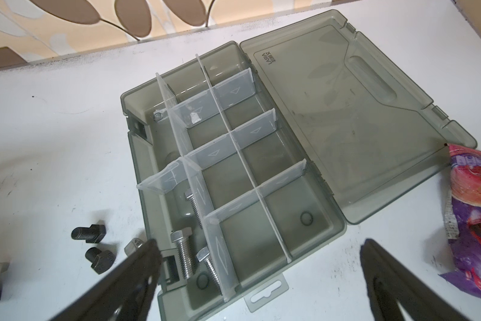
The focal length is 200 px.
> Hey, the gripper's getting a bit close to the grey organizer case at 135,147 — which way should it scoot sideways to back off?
right
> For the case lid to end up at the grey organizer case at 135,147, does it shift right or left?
left
